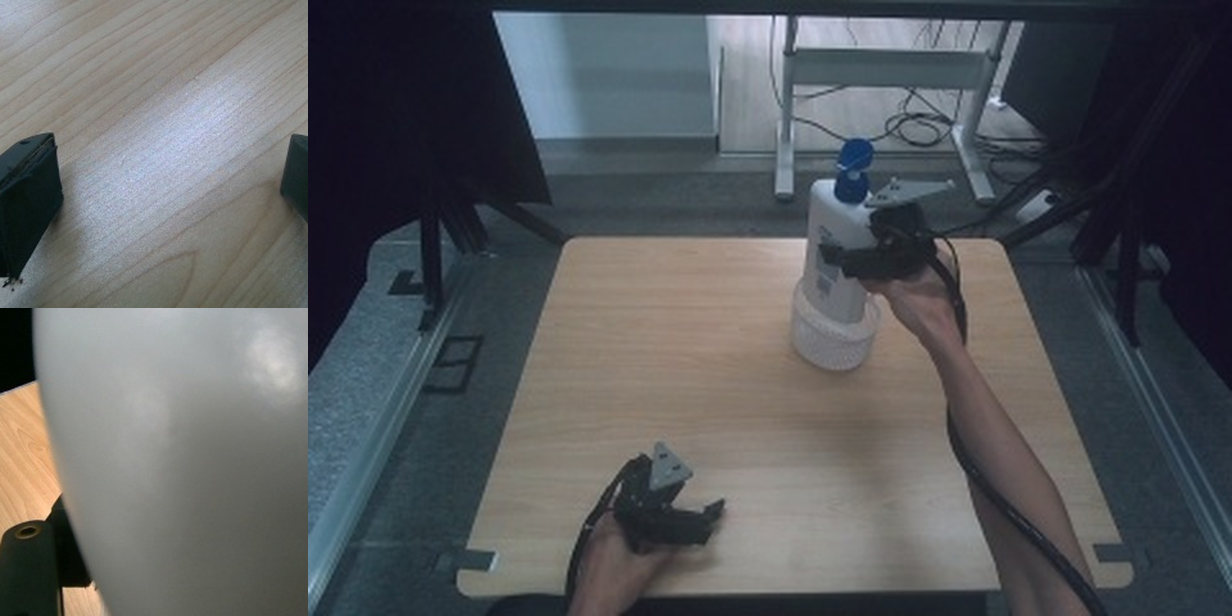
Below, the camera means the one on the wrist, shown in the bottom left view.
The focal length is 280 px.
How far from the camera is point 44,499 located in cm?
35.7

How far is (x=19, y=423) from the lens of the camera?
45.3cm

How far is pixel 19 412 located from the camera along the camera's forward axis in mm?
471

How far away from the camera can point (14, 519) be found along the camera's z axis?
33.6 centimetres

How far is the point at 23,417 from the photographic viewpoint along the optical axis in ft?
1.52

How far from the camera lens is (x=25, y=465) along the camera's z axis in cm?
39.5

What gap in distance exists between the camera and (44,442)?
1.405ft

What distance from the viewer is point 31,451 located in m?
0.41
